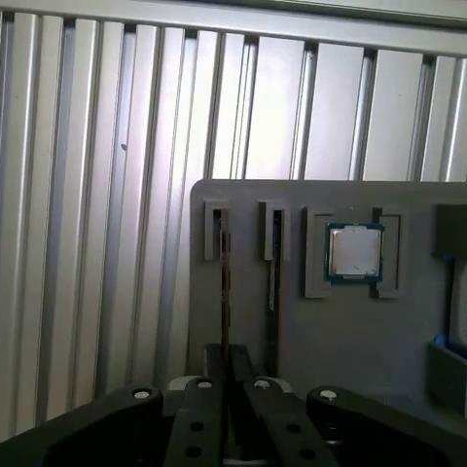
| the square processor real width | 35 mm |
